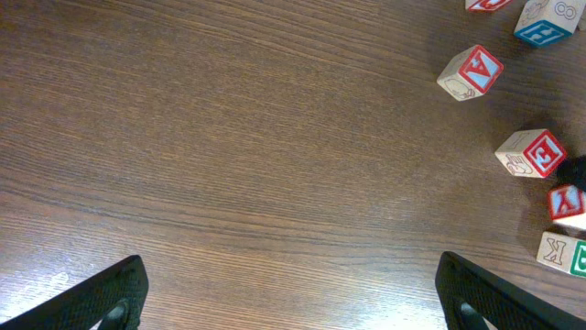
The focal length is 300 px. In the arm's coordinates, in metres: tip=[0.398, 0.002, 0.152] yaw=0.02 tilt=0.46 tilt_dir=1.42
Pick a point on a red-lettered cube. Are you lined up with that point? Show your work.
Red-lettered cube: pixel (529, 154)
Spot straight below the gripper: (277, 205)
Gap right in the image ≈ 0.207 m
Gap up in the image ≈ 0.045 m
Image right, in the arm's axes = (cos(yaw), sin(yaw)) = (cos(0.02), sin(0.02)) = (1.000, 0.020)
Image up, in the arm's axes = (-sin(yaw), cos(yaw)) = (-0.020, 1.000)
Move = gap right × image right + gap up × image up = 0.207 × (1.000, 0.020) + 0.045 × (-0.020, 1.000) = (0.206, 0.049) m
Target = tip + move = (0.398, 0.002) + (0.206, 0.049) = (0.604, 0.051) m
Length of the move = √(0.206² + 0.049²) = 0.212 m
Lined up (within 0.02 m)? 0.212 ≥ 0.02, so no
